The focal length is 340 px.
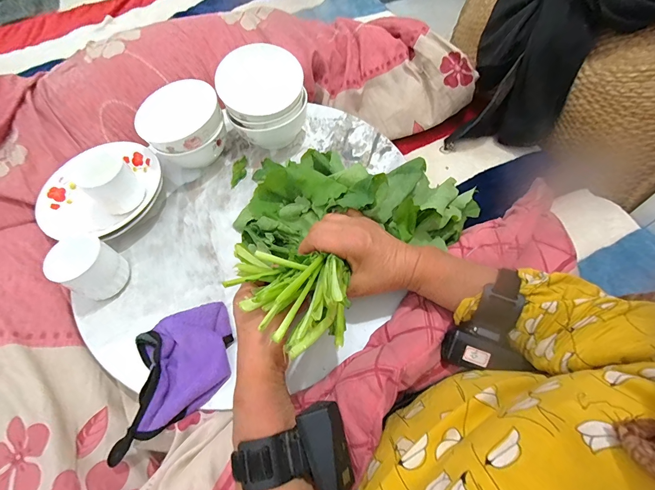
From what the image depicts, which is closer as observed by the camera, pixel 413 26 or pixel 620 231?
pixel 620 231

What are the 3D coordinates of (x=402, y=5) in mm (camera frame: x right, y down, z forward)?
(417, -1331, 1911)

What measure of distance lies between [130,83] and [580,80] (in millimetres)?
732

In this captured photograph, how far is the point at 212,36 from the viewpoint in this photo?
1.967 ft

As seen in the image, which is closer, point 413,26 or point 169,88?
point 169,88

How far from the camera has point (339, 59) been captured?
596 millimetres

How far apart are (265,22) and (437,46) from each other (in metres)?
0.31

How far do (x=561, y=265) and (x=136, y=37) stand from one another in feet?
2.43

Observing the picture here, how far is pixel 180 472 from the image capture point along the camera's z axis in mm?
309

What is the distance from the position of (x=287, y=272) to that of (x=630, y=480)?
0.889 ft

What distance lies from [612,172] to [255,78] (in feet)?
2.04

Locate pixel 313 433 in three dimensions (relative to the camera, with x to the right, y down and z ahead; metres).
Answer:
(-0.011, 0.150, 0.271)

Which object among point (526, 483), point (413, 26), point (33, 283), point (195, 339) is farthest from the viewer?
point (413, 26)

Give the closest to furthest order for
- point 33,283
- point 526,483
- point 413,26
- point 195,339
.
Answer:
point 526,483
point 195,339
point 33,283
point 413,26

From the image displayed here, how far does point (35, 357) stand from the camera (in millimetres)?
401

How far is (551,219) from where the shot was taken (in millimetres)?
468

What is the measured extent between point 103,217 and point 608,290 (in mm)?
736

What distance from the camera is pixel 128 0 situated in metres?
1.03

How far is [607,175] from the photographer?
0.61 metres

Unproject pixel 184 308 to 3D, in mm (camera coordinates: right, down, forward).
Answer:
(-177, 79, 421)

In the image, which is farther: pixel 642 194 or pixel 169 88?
pixel 642 194

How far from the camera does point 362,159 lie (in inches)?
20.22

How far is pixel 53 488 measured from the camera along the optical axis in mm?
327
